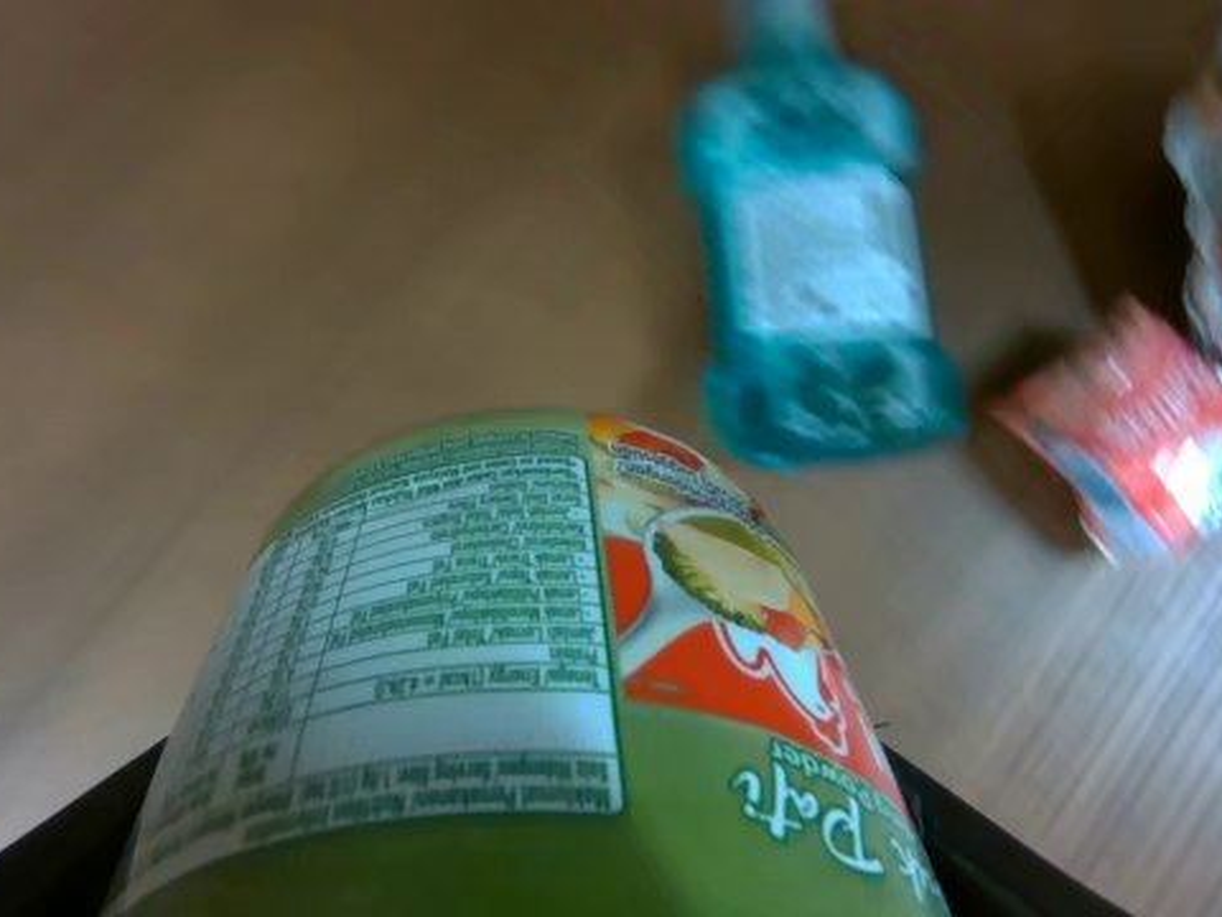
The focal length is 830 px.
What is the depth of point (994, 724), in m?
0.28
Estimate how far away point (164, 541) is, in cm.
30.0
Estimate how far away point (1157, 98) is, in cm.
32.0
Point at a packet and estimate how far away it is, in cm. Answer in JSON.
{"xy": [1131, 416], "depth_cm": 26.8}
